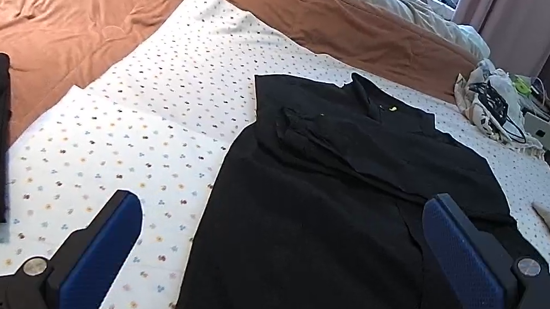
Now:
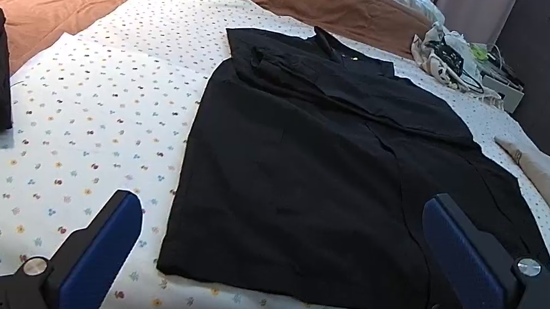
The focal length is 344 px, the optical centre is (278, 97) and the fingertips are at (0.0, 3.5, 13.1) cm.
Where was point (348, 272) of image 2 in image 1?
out of view
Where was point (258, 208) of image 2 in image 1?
out of view
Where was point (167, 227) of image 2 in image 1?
out of view
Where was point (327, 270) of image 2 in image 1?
out of view
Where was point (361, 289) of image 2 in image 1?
out of view
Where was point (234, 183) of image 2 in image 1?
[237, 301]
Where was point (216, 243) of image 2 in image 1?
out of view
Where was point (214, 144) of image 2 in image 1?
[221, 249]
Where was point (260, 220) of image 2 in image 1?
out of view
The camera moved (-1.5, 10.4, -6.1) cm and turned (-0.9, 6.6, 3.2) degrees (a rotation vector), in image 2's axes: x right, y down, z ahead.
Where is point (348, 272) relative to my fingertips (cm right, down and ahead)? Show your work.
Match in image 1: out of view, so can't triangulate
Depth ≈ 28.8 cm
Right of the camera ≈ 6.5 cm
Down from the camera ≈ 16.5 cm
From the fingertips = (right, down, depth) - fingertips = (6.5, 16.5, 28.8) - (0.0, 3.5, 13.1) = (6.5, 13.0, 15.7) cm
Between the fingers? no
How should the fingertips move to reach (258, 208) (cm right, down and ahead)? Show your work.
Match in image 1: out of view, so can't triangulate
Depth ≈ 32.1 cm
Right of the camera ≈ -2.0 cm
Down from the camera ≈ 10.8 cm
From the fingertips = (right, down, depth) - fingertips = (-2.0, 10.8, 32.1) - (0.0, 3.5, 13.1) = (-2.0, 7.3, 19.0) cm
Between the fingers? no
